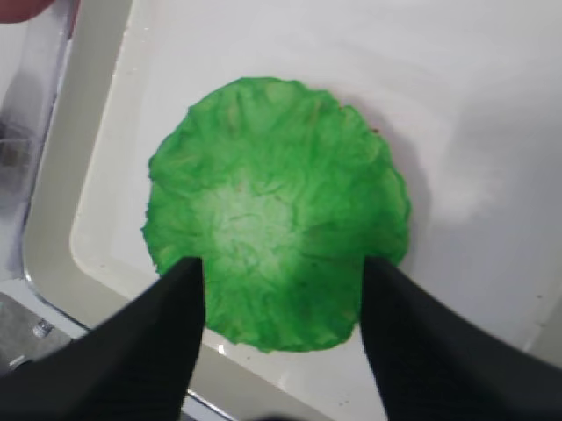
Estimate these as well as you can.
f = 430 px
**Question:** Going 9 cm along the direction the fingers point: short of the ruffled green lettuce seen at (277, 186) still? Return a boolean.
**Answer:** false

